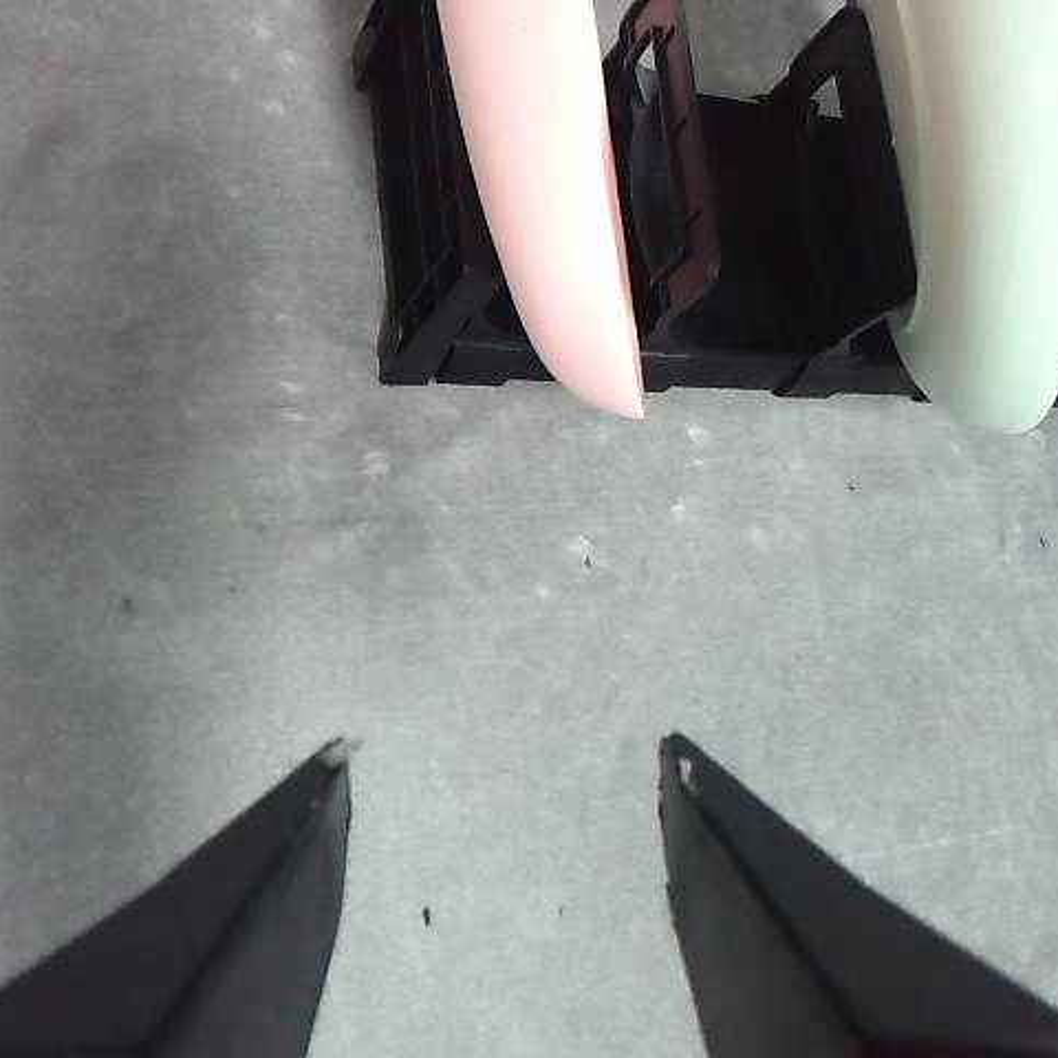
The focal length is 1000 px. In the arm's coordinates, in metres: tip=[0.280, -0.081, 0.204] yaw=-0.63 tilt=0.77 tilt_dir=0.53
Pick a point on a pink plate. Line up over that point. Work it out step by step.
Pink plate: pixel (547, 199)
Where the gripper would land: (280, 834)
Offset right in the picture ≈ 0.029 m
Offset up in the picture ≈ 0.127 m
Picture right, in the arm's axes = (cos(yaw), sin(yaw)) = (cos(-0.63), sin(-0.63)) = (0.808, -0.589)
Picture up, in the arm's axes = (-sin(yaw), cos(yaw)) = (0.589, 0.808)
Move = offset right · picture right + offset up · picture up = 0.029 · (0.808, -0.589) + 0.127 · (0.589, 0.808) = (0.098, 0.086) m
Target = tip + move = (0.280, -0.081) + (0.098, 0.086) = (0.378, 0.005) m
Length of the move = √(0.098² + 0.086²) = 0.130 m
Lined up to begin with (within 0.02 m)? 0.130 ≥ 0.02, so no
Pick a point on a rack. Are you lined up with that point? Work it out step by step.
Rack: pixel (757, 245)
Where the gripper would land: (280, 834)
Offset right in the picture ≈ 0.160 m
Offset up in the picture ≈ 0.215 m
Picture right, in the arm's axes = (cos(yaw), sin(yaw)) = (cos(-0.63), sin(-0.63)) = (0.808, -0.589)
Picture up, in the arm's axes = (-sin(yaw), cos(yaw)) = (0.589, 0.808)
Move = offset right · picture right + offset up · picture up = 0.160 · (0.808, -0.589) + 0.215 · (0.589, 0.808) = (0.256, 0.079) m
Target = tip + move = (0.280, -0.081) + (0.256, 0.079) = (0.536, -0.002) m
Length of the move = √(0.256² + 0.079²) = 0.268 m
Lined up (within 0.02 m)? 0.268 ≥ 0.02, so no
